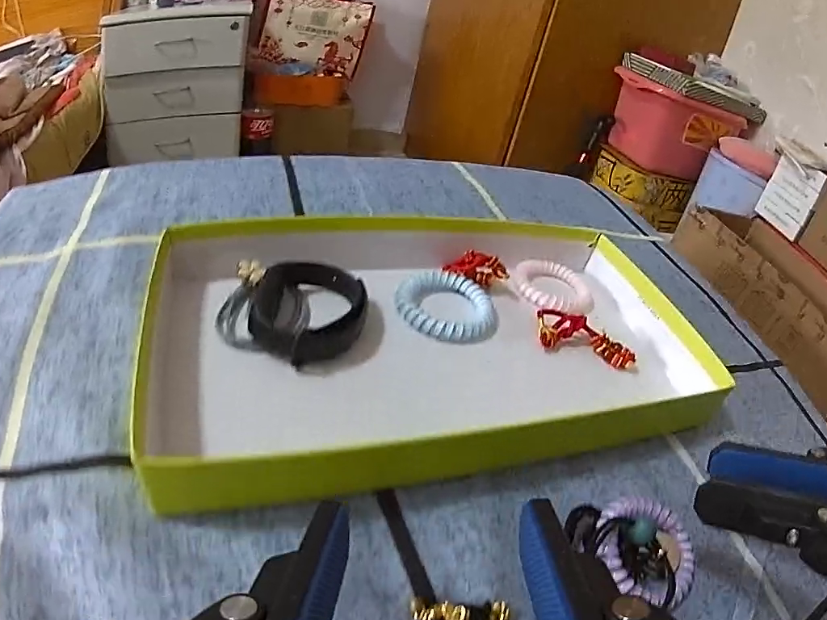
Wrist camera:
Q1. If a detector's box for the black wristband landed squarely on the red charm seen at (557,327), is the box displaced to the left or right of where it belongs?
A1. right

Q2. If a tool sweeps the red charm leftward in the camera image, does the red charm get closer to the black wristband?
A2. yes

